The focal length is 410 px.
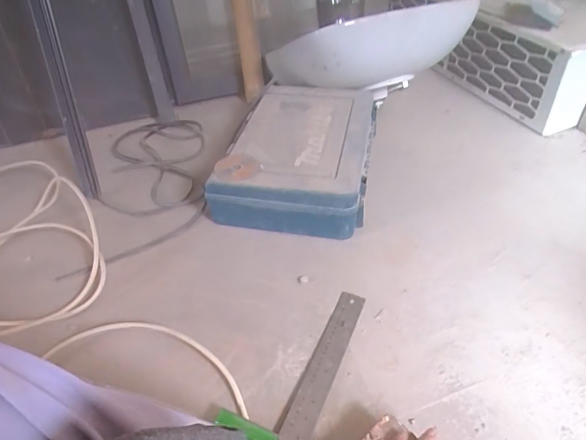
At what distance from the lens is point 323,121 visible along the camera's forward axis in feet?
3.149

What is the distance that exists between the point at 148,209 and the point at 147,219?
2.2 cm

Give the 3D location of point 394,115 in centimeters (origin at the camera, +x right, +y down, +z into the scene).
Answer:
(29.1, -29.9, 117.3)

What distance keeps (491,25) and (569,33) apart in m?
0.187

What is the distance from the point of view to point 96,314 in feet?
2.271

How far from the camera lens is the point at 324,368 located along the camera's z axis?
2.014 ft

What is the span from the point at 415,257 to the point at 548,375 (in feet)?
0.911

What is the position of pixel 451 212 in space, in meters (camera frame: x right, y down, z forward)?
(0.331, -0.016, 0.859)

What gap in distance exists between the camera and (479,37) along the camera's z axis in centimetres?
119.4

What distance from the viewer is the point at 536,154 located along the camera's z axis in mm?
1006

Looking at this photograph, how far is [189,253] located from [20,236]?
33.5 cm

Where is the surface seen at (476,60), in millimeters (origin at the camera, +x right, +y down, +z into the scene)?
(536, -465, 1199)

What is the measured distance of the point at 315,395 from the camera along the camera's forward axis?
1.911ft

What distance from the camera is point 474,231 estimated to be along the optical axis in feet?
2.697

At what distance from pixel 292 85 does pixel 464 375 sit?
75.7cm

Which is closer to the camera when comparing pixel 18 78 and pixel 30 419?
pixel 30 419

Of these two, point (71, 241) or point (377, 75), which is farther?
point (377, 75)

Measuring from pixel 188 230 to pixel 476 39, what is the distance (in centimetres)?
99.4

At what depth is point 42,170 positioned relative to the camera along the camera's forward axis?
2.997 feet

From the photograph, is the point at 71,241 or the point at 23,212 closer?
the point at 71,241

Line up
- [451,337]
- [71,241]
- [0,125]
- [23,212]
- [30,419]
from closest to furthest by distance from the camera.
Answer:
[30,419] → [451,337] → [71,241] → [23,212] → [0,125]

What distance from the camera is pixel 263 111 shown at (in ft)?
3.195

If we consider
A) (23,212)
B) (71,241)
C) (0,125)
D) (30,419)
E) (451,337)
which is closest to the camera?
(30,419)
